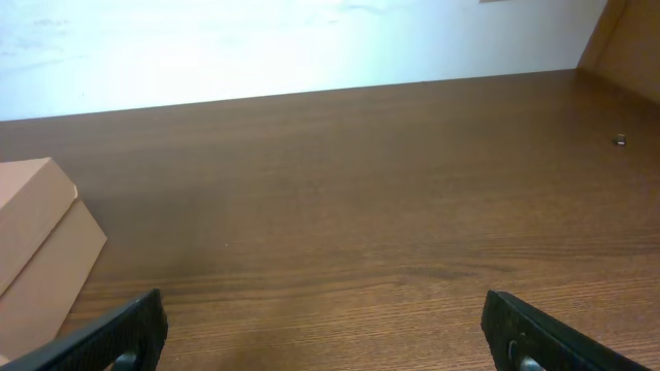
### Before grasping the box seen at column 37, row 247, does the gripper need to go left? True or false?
true

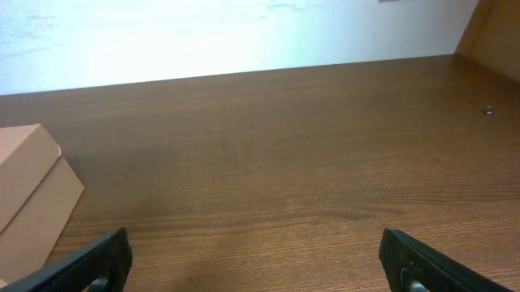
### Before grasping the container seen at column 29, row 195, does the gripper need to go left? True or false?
true

